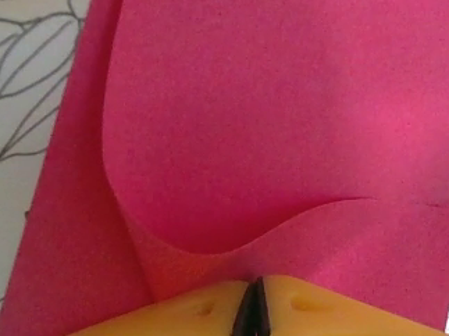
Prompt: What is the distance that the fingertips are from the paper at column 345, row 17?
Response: 5.1 cm

